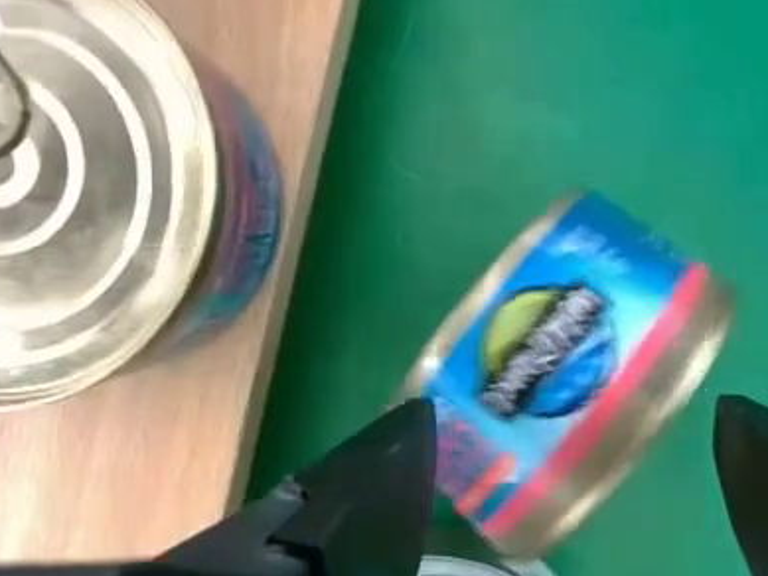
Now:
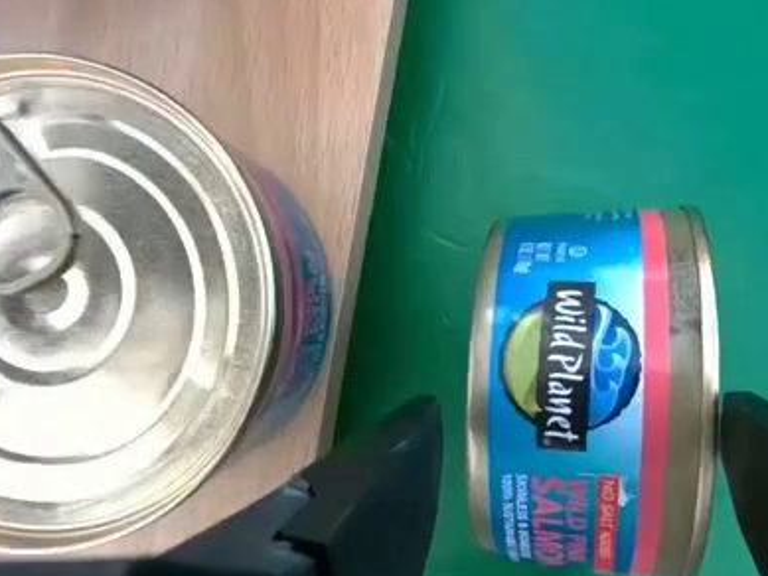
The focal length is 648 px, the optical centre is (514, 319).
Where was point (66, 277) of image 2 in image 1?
[13, 153]
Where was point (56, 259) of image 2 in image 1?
[5, 134]
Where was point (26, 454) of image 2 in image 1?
out of view
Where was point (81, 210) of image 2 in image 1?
[33, 88]
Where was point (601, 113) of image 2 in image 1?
[567, 64]
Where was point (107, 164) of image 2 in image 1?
[62, 47]
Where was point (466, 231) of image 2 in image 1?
[425, 165]
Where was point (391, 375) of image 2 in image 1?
[339, 297]
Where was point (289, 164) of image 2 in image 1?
[250, 75]
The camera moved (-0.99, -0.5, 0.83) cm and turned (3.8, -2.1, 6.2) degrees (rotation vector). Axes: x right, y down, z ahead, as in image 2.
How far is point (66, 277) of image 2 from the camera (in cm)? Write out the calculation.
Match in image 1: (13, 153)
Lens distortion: small
Without the rotation = (13, 153) rotated by (-3.8, 2.1, -6.2) degrees = (43, 253)
Parallax in y = 253 − 277 = -24 px
Pixels from centre = 253 − 319 = -66 px
Depth = (focal length × move down − pixels from centre × move ahead) ÷ parallax = (648 × (-0.5) − (-66) × 0.83) ÷ (-24) = (-324 − (-54.78)) ÷ (-24) = -269.22 ÷ (-24) = 11.2 cm
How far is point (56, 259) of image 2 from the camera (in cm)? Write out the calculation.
Match in image 1: (5, 134)
Lens distortion: small
Without the rotation = (5, 134) rotated by (-3.8, 2.1, -6.2) degrees = (35, 236)
Parallax in y = 236 − 259 = -23 px
Pixels from centre = 236 − 319 = -83 px
Depth = (focal length × move down − pixels from centre × move ahead) ÷ parallax = (648 × (-0.5) − (-83) × 0.83) ÷ (-23) = (-324 − (-68.89)) ÷ (-23) = -255.11 ÷ (-23) = 11.1 cm
